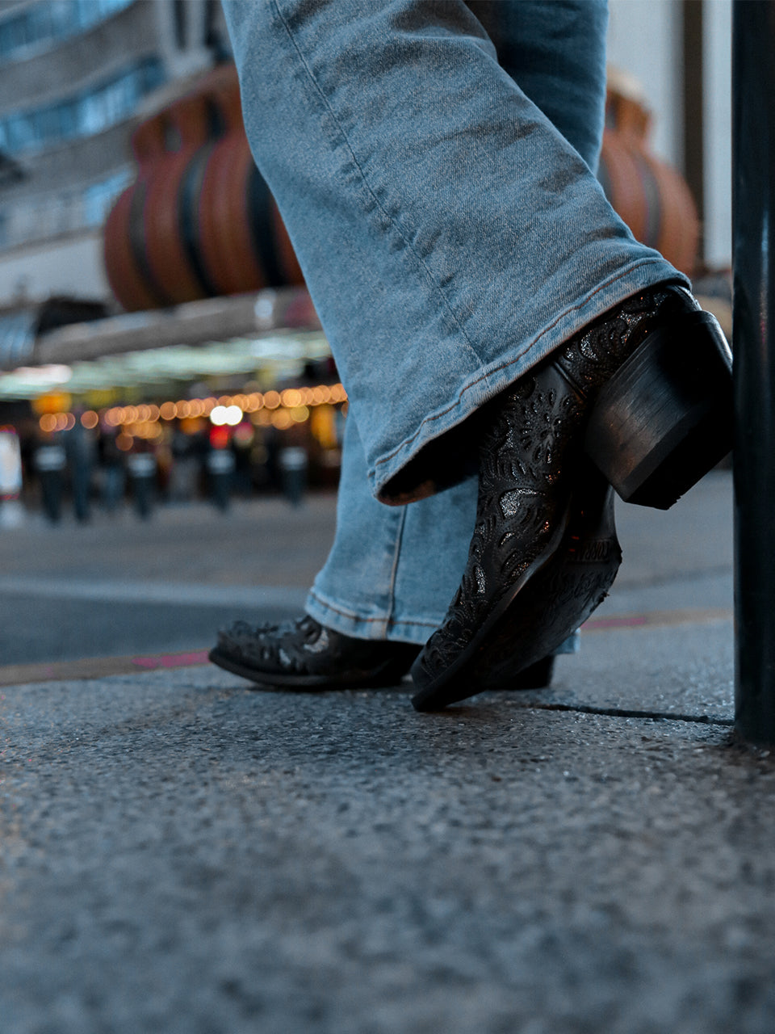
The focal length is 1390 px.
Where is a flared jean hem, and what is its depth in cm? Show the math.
Position in the image: (508, 375)
Opposite edges: (371, 489), (659, 257)
Apparent span = sqrt((659 - 371)^2 + (489 - 257)^2) = 370 px
Real span ≈ 21.0 cm
Depth = focal length * real span / apparent span = 1390 * 21.0 / 370 = 78.9 cm
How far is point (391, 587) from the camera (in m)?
0.834
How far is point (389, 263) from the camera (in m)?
0.800
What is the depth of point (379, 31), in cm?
79.8
